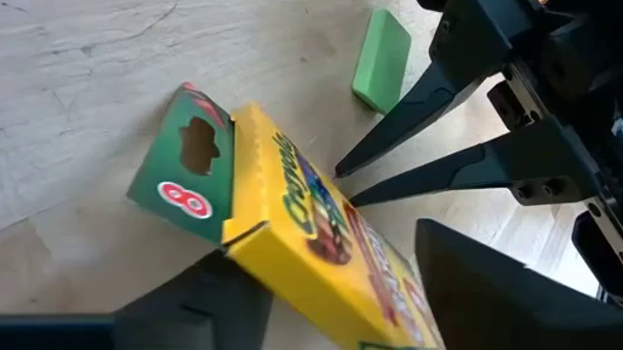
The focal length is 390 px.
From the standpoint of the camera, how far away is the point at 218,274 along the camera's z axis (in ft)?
0.24

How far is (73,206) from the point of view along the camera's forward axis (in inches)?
3.84

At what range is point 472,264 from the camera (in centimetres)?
7.7

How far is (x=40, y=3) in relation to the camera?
98 millimetres

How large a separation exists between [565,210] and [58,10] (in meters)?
0.37

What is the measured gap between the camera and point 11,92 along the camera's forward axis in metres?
0.09

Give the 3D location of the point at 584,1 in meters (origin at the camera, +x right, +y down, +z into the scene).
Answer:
(0.088, -0.056, 0.123)

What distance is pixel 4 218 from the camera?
0.09 metres

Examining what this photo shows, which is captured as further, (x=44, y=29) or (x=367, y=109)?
(x=367, y=109)

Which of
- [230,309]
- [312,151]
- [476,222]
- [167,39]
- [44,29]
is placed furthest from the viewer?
[476,222]

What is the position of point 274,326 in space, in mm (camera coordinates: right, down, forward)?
(-12, 50, 132)

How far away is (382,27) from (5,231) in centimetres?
16.6

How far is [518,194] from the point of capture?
151 mm

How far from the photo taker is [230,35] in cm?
13.5

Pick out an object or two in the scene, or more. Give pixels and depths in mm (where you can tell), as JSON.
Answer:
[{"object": "crayon box", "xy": [320, 251]}, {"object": "green stick", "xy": [381, 58], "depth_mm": 182}]

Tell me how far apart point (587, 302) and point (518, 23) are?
99 millimetres

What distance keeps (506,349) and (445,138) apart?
169mm

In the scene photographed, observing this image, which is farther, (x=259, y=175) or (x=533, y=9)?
(x=533, y=9)
